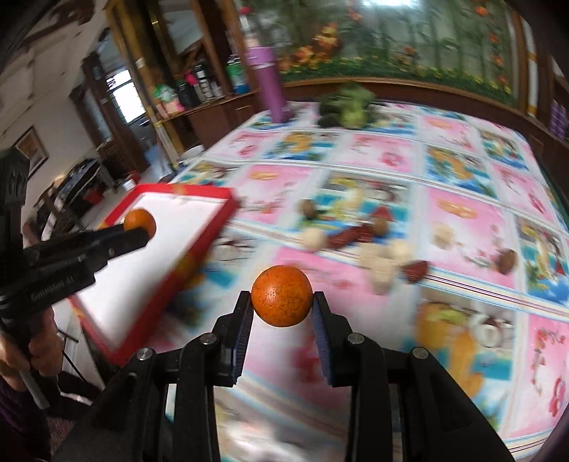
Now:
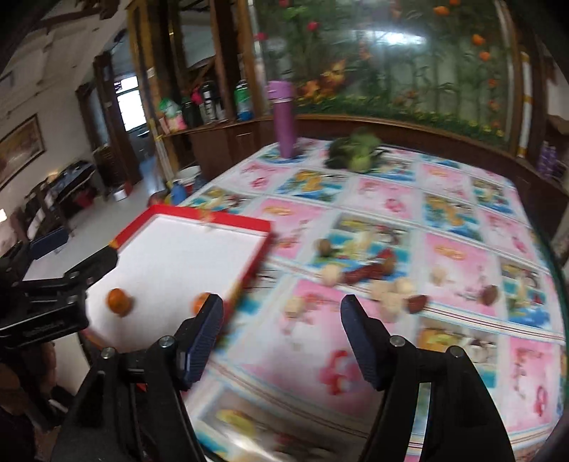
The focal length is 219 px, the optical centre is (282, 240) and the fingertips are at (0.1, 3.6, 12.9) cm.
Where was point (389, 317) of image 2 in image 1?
[381, 287]
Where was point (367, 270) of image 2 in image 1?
[356, 233]
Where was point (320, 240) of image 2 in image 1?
[304, 202]
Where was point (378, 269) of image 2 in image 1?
[369, 230]
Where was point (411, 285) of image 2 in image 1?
[409, 249]
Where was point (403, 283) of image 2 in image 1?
[399, 246]
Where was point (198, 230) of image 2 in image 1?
[172, 204]
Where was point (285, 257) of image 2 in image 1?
[263, 223]
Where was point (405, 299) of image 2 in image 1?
[401, 265]
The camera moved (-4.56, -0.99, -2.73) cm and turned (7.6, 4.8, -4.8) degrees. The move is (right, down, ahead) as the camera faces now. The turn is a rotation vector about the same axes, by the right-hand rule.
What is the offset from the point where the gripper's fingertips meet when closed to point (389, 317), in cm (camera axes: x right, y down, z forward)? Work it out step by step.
Same point in image 1: (381, 287)
Lens distortion: too large to triangulate
Depth by eye ≈ 20.0 cm
Right of the camera ≈ 11.3 cm
Down from the camera ≈ 8.0 cm
Offset = (right, down, depth) - fingertips = (11.3, 8.0, 20.0) - (0.1, 3.6, 12.9) = (11.2, 4.4, 7.1) cm
Would closing now pinch that exact spot? no
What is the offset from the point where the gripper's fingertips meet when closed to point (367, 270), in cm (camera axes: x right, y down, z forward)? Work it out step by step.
Same point in image 1: (356, 233)
Lens distortion: too large to triangulate
Depth by eye ≈ 23.4 cm
Right of the camera ≈ 9.7 cm
Down from the camera ≈ 3.5 cm
Offset = (right, down, depth) - fingertips = (9.7, 3.5, 23.4) - (0.1, 3.6, 12.9) = (9.6, -0.1, 10.5) cm
Would closing now pinch that exact spot? no
